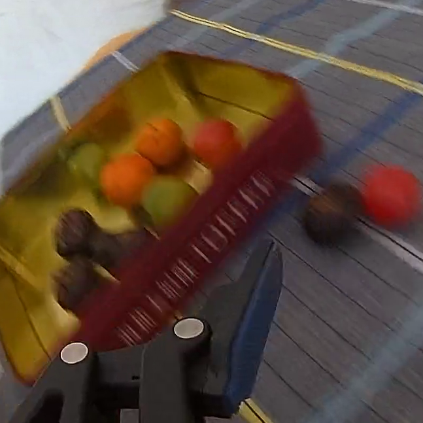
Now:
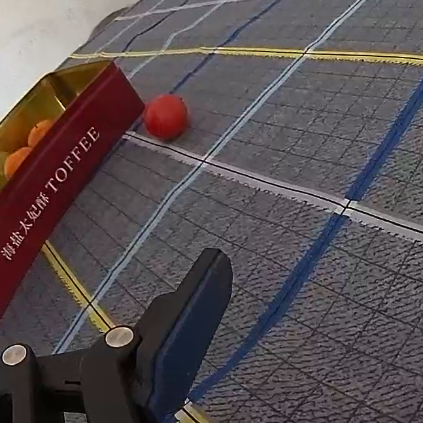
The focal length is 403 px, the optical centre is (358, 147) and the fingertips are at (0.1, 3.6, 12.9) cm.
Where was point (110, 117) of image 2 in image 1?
[286, 159]
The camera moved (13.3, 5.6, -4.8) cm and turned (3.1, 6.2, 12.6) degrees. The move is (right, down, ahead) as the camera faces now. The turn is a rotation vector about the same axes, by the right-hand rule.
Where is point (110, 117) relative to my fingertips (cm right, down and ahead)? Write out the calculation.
Match in image 1: (286, 159)
Lens distortion: too large to triangulate
Depth ≈ 27.4 cm
Right of the camera ≈ -19.5 cm
Down from the camera ≈ -2.4 cm
From the fingertips = (right, down, depth) − fingertips = (-19.5, -2.4, 27.4) − (0.1, 3.6, 12.9) = (-19.6, -6.0, 14.5) cm
Between the fingers? no
